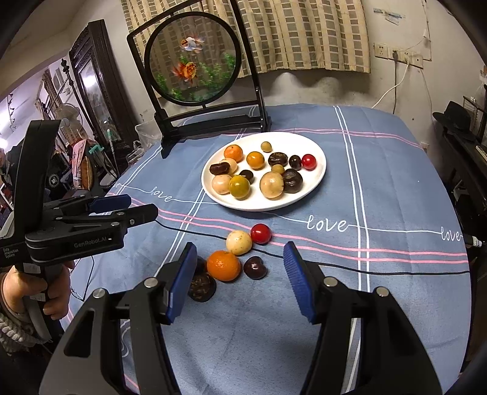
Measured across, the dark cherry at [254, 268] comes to 1 in.
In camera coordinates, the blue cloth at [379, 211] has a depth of 10 in.
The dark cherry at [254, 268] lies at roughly 9 in from the camera.
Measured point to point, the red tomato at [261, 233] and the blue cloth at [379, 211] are 8 in apart.
